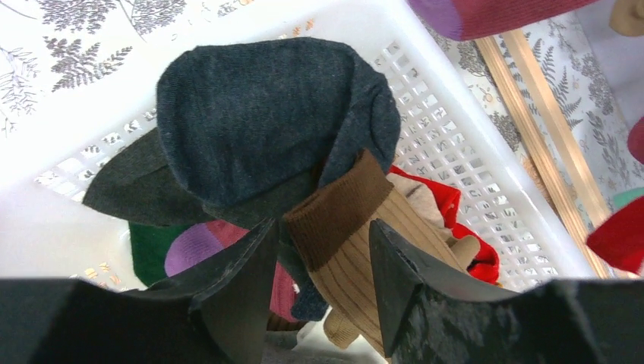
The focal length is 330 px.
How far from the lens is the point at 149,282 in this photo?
0.21 m

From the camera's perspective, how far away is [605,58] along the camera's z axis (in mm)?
422

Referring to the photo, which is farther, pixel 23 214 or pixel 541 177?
pixel 541 177

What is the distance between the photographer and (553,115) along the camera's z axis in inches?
12.30

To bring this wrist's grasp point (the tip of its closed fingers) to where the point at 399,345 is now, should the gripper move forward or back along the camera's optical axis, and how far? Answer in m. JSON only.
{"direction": "back", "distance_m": 0.060}

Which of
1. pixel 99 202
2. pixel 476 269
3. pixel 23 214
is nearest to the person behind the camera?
pixel 23 214

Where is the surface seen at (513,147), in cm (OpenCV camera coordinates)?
(20.4, -4.1, 35.2)

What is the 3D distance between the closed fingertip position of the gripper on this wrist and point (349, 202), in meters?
0.02

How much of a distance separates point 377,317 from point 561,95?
389 mm

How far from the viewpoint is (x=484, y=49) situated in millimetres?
345

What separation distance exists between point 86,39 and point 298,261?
0.23 metres

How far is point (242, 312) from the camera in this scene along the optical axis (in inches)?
3.44

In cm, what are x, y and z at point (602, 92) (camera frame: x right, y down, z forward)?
(35.2, -11.8, 41.2)

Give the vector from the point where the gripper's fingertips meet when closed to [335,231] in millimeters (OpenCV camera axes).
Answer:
(6, 4, 7)

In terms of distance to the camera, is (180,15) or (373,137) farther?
(180,15)

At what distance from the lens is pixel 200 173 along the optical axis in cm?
17.0

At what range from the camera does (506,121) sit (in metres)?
0.35

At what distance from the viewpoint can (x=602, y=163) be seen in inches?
15.49

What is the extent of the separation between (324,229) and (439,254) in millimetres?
76

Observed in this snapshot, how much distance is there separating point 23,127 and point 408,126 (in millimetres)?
210

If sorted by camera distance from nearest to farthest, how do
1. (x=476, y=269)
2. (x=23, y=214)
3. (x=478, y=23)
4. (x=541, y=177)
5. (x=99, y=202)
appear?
(x=23, y=214)
(x=99, y=202)
(x=478, y=23)
(x=476, y=269)
(x=541, y=177)

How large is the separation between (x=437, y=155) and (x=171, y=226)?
0.616 ft

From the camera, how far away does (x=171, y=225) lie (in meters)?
0.21

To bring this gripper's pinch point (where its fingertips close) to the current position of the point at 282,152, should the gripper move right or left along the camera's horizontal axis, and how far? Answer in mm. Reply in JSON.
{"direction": "left", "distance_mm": 24}

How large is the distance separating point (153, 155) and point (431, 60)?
0.17 m

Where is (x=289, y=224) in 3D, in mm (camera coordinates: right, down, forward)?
(-16, 17, 150)

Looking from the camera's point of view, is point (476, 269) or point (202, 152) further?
point (476, 269)
